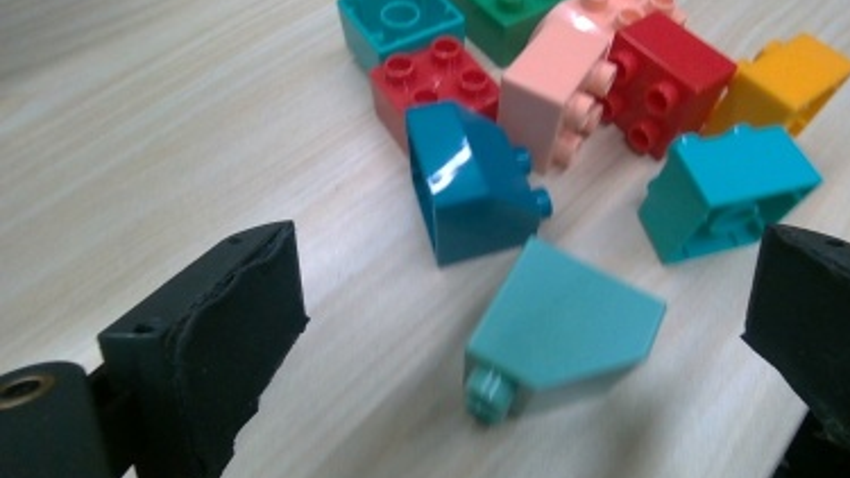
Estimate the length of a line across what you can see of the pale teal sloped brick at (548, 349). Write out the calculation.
Physical size ~ 2.6 cm
Edge pixels: (484, 318), (604, 377)
Size in pixels = sqrt((604 - 484)**2 + (377 - 318)**2) = 134 px
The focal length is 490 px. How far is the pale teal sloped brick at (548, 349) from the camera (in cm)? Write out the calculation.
Distance = focal length * physical size / size in pixels = 490 * 2.6 / 134 = 9.5 cm
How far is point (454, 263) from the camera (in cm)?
13.7
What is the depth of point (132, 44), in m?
0.180
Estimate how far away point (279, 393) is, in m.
0.117
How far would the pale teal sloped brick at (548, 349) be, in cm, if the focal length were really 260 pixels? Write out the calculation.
Distance = focal length * physical size / size in pixels = 260 * 2.6 / 134 = 5.0 cm
